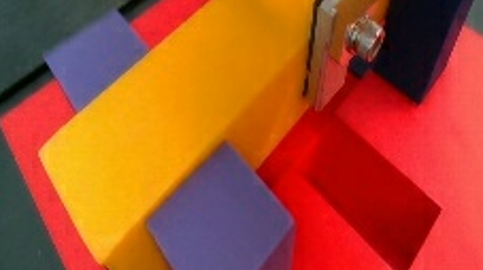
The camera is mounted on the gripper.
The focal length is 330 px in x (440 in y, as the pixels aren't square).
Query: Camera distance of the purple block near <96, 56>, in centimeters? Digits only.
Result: 12.6
